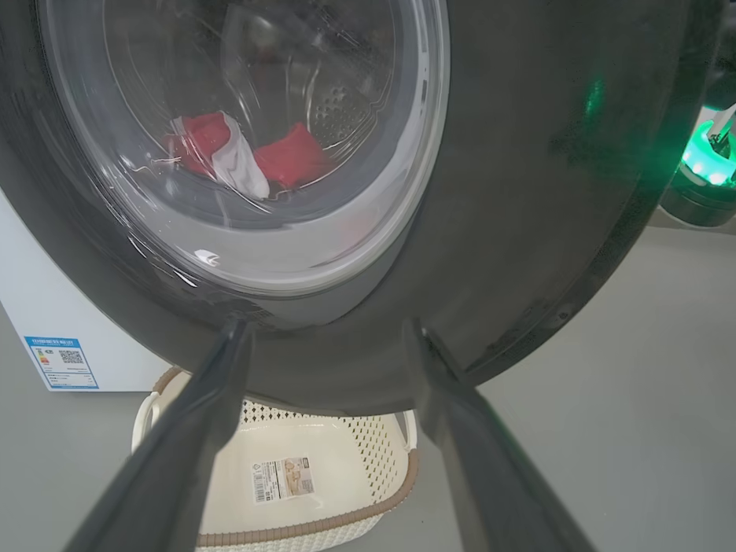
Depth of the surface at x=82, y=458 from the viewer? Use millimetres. 467 mm, roughly.
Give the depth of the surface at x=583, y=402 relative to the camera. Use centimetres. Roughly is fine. 70 cm, roughly.
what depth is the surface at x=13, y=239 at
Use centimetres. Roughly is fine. Its depth is about 35 cm.
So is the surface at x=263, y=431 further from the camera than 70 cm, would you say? No
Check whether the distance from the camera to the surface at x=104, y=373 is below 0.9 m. Yes
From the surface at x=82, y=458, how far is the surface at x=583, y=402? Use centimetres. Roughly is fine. Somewhere around 78 cm.
